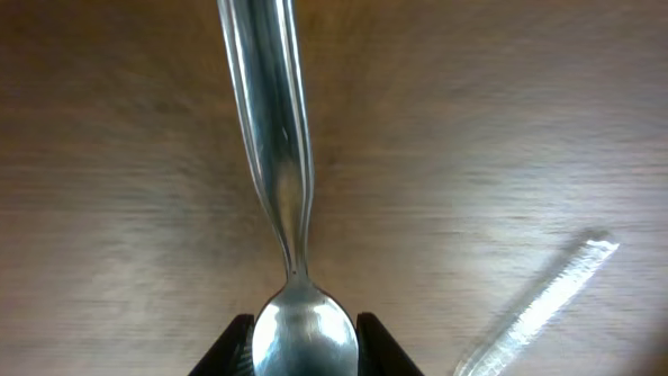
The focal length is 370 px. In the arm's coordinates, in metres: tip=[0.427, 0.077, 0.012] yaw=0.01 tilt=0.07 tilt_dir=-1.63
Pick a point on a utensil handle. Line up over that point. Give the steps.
Utensil handle: pixel (256, 20)
Spot straight below the gripper: (306, 332)
Error right in the picture ≈ -0.010 m
Error up in the picture ≈ 0.072 m
Picture right, in the arm's axes = (cos(yaw), sin(yaw)) = (cos(0.01), sin(0.01)) = (1.000, 0.010)
Picture up, in the arm's axes = (-sin(yaw), cos(yaw)) = (-0.010, 1.000)
Move = error right × picture right + error up × picture up = -0.010 × (1.000, 0.010) + 0.072 × (-0.010, 1.000) = (-0.011, 0.072) m
Goal = tip + move = (0.427, 0.077) + (-0.011, 0.072) = (0.416, 0.149) m
Distance to move = √((-0.011)² + 0.072²) = 0.073 m
Already lined up (within 0.02 m)? 0.073 ≥ 0.02, so no
